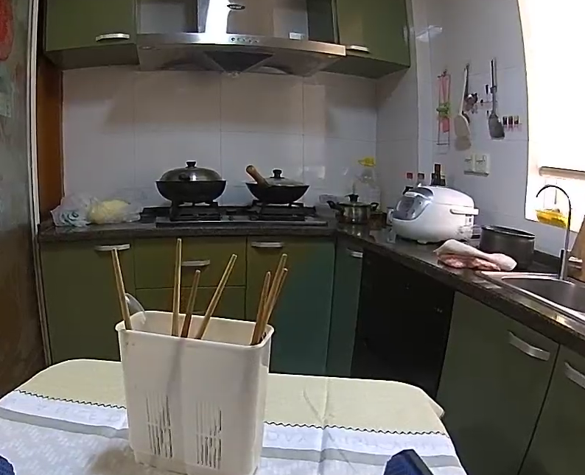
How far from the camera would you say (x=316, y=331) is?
6.809 feet

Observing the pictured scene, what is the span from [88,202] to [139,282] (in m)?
0.461

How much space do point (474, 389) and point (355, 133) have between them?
1.813 m

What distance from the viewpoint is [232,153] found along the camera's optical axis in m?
2.390

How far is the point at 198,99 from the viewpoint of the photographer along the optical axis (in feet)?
7.591

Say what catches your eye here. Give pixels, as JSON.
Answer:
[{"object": "chopsticks", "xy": [218, 294]}]

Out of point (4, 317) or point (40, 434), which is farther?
point (4, 317)

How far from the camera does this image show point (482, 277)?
3.783 ft

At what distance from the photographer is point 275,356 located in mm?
2044

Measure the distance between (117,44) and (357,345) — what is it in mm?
1649

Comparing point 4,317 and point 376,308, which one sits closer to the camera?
point 4,317

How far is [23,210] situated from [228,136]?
1148 mm

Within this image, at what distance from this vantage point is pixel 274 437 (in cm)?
50.1

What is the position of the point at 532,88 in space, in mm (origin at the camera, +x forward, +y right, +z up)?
(1538, 953, 618)

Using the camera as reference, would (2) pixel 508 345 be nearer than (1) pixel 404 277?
Yes

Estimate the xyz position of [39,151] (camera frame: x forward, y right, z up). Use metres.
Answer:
(1.745, -1.065, 0.424)

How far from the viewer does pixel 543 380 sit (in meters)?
0.825

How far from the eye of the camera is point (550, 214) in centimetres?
148.1
